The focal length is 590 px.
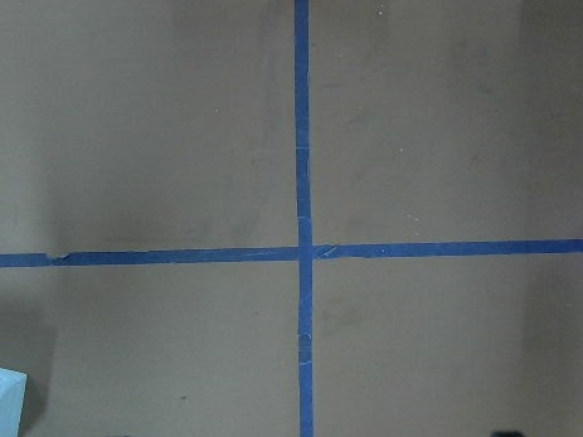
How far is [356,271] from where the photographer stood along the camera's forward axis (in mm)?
435

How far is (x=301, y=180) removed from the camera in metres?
0.427

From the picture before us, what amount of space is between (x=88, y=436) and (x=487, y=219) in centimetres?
34.2

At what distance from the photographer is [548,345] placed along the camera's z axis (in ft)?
1.471

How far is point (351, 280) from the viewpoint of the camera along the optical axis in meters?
0.436

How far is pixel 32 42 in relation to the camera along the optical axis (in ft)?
1.339

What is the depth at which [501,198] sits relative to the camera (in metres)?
0.435

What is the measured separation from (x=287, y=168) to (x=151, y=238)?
0.112 m

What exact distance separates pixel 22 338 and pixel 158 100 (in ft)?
0.672

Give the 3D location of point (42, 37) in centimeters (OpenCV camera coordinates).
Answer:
(-17.5, -12.8, 40.8)

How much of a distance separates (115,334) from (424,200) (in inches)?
9.84

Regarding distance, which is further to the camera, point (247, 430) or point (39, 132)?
point (247, 430)

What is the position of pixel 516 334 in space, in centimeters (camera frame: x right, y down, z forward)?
(16.9, 8.7, 44.6)

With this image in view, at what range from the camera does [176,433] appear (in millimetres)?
441

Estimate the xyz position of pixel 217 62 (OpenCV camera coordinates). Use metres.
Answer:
(-0.053, -0.110, 0.416)

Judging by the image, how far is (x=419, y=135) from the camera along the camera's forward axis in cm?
42.8

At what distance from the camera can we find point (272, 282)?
43.3cm

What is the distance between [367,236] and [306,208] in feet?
0.161

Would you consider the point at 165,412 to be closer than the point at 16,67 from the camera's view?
No

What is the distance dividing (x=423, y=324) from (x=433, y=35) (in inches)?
8.22
